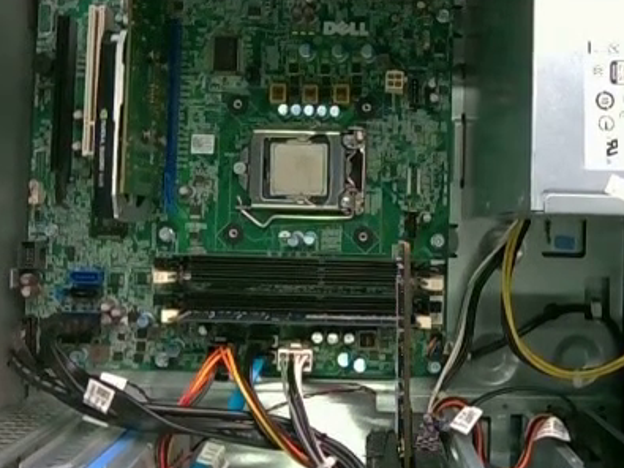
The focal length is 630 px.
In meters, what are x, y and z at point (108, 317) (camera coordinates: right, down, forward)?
(-0.113, 0.046, 0.360)

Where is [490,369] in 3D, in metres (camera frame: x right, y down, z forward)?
(0.106, 0.080, 0.366)

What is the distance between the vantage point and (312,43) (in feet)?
1.19

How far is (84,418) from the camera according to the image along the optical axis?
1.075 ft

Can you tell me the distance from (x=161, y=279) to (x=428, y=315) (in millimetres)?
147

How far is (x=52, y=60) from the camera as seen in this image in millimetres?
367

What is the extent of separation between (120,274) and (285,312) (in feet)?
0.32

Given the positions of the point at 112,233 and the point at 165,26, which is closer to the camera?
the point at 165,26

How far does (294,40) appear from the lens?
0.36 m

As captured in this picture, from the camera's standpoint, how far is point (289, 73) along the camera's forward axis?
1.193 feet

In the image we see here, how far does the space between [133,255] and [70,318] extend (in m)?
0.05

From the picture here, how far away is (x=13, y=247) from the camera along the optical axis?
0.37m

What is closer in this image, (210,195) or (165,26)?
(165,26)

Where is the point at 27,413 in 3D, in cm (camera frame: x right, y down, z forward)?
(-15.2, 9.6, 35.1)

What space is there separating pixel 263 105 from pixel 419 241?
12.0 cm

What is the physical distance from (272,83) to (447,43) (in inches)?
4.12

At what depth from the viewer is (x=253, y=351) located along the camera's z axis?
1.097 ft

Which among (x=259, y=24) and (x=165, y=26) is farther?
(x=259, y=24)

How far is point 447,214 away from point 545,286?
0.07 meters

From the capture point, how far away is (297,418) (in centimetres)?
31.5

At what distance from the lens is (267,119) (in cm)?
36.4
